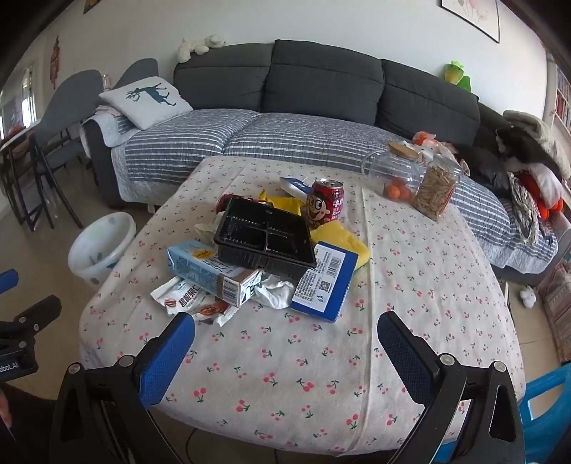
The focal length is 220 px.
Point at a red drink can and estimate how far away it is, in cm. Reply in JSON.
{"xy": [324, 205], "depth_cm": 35.4}
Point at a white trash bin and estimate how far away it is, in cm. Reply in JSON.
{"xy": [98, 248], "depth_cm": 40.4}
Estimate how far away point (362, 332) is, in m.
0.245
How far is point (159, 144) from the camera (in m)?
0.618
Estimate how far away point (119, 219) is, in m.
0.408
